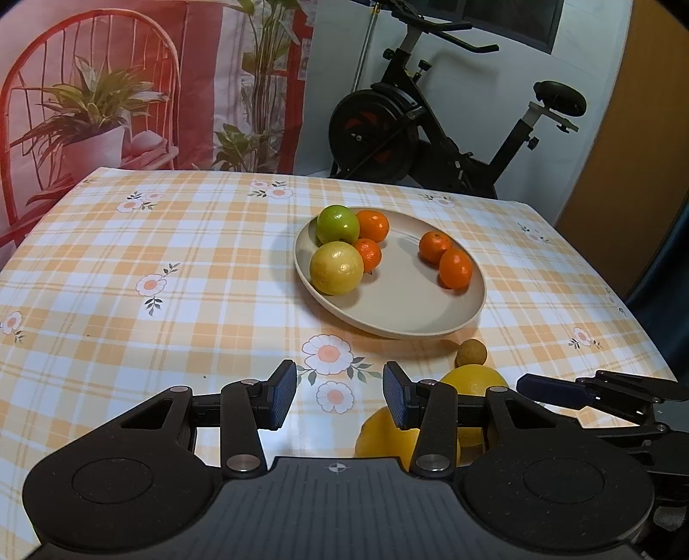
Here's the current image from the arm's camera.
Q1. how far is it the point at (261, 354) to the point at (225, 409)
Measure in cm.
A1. The 3D distance between the point at (261, 354) and the point at (225, 409) comes to 15.3 centimetres.

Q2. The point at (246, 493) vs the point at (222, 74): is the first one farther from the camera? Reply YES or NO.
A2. NO

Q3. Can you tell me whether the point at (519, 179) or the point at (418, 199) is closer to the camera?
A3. Weighing the point at (519, 179) against the point at (418, 199) for camera distance, the nearer is the point at (418, 199).

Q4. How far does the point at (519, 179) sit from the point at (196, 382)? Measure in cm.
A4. Taking depth into account, the point at (196, 382) and the point at (519, 179) are 148.4 centimetres apart.

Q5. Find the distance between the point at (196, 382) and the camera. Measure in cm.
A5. The depth at the point at (196, 382) is 20.8 centimetres.

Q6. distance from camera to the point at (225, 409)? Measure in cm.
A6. Along the camera's viewing axis, the point at (225, 409) is 8.5 centimetres out.

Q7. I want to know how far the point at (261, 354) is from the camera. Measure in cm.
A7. Relative to the camera, the point at (261, 354) sits at a depth of 23.6 centimetres.

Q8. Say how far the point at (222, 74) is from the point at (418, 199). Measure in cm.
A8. The Euclidean distance from the point at (222, 74) to the point at (418, 199) measures 57.0 centimetres.

